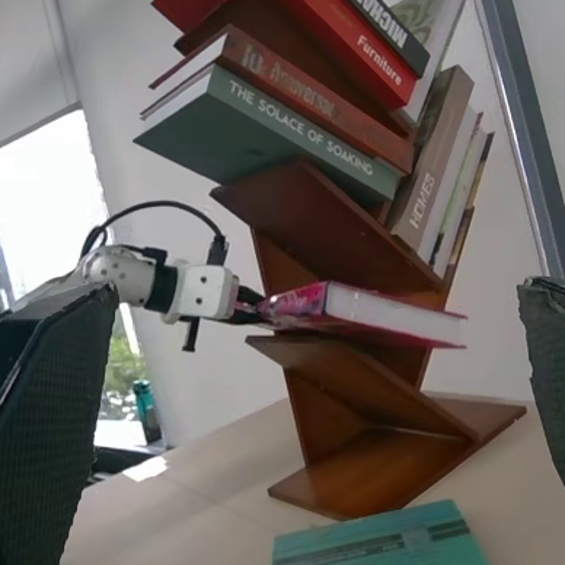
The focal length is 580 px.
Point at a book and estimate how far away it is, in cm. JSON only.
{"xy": [335, 309], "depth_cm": 47.1}
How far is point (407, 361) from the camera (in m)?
0.595
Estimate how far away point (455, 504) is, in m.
0.484
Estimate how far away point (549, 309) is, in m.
0.090
